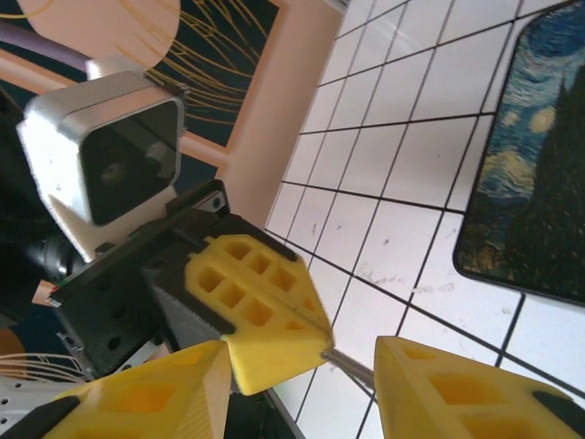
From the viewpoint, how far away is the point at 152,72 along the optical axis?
2.154 feet

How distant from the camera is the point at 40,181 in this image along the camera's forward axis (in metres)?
0.126

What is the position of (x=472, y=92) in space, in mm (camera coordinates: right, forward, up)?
(187, 372, 135)

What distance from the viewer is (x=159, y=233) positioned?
155 mm

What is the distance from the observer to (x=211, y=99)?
0.706 meters

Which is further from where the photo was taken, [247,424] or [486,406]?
[247,424]

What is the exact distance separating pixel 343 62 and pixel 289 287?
603 millimetres

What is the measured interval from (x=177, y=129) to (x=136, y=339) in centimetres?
9.4

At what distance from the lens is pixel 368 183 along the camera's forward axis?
475 mm

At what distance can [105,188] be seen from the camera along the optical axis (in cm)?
12.0

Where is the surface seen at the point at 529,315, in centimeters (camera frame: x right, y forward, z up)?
(17.3, 26.0, -6.7)

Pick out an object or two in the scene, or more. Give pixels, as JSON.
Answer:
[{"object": "thin metal blade", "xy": [356, 367]}]

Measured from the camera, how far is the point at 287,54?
2.441 ft

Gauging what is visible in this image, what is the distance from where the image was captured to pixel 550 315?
0.817 feet

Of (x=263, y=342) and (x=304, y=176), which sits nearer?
(x=263, y=342)

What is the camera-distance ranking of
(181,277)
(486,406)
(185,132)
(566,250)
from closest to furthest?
(486,406), (181,277), (566,250), (185,132)

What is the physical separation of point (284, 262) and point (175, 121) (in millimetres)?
70

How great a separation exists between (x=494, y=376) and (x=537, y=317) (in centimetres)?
23.5
